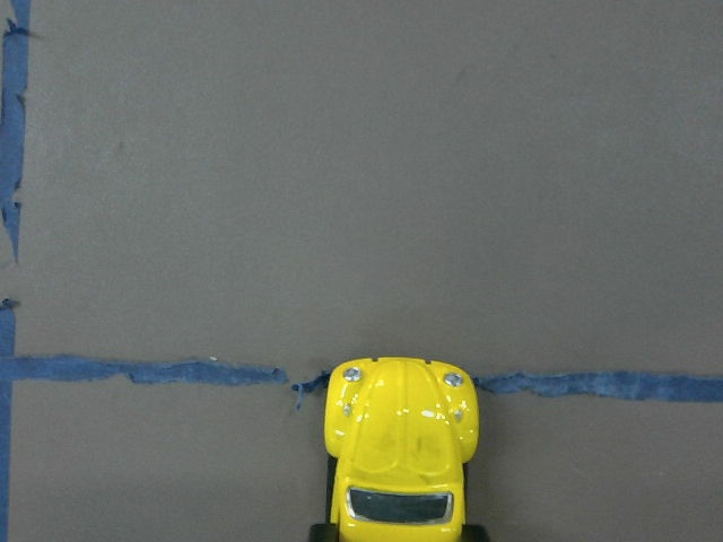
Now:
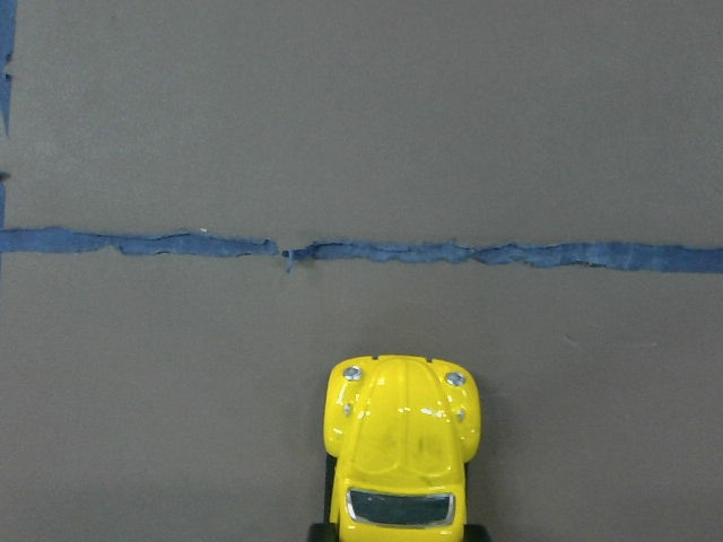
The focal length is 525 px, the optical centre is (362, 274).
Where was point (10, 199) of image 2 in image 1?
[21, 327]
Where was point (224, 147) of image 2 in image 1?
[232, 275]
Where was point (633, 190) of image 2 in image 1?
[638, 319]
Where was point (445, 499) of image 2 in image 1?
moved
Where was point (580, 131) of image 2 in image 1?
[584, 260]
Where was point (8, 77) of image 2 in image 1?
[17, 205]
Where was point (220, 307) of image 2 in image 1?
[231, 436]
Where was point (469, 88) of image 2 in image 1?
[474, 217]
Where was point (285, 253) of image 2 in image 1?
[294, 386]
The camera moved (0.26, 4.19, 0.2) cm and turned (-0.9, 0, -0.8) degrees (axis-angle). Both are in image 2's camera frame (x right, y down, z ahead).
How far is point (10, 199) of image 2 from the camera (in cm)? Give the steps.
Match in image 1: (21, 327)
Lens distortion: small
With the camera's turn undone = (21, 327) rotated by (0.9, 0, 0.8) degrees = (21, 314)
Shift in y = 314 - 199 = 115 px
Pixels from centre = 314 - 274 = 40 px
Depth = (focal length * move down - pixels from centre * move ahead) / shift = (525 * 4.19 - 40 * 0.2) / 115 = (2199.75 - 8) / 115 = 2191.75 / 115 = 19.1 cm
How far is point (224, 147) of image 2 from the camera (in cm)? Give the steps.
Match in image 1: (232, 275)
Lens distortion: small
With the camera's turn undone = (232, 275) rotated by (0.9, 0, 0.8) degrees = (232, 265)
Shift in y = 265 - 147 = 118 px
Pixels from centre = 265 - 274 = -9 px
Depth = (focal length * move down - pixels from centre * move ahead) / shift = (525 * 4.19 - (-9) * 0.2) / 118 = (2199.75 - (-1.8)) / 118 = 2201.55 / 118 = 18.7 cm
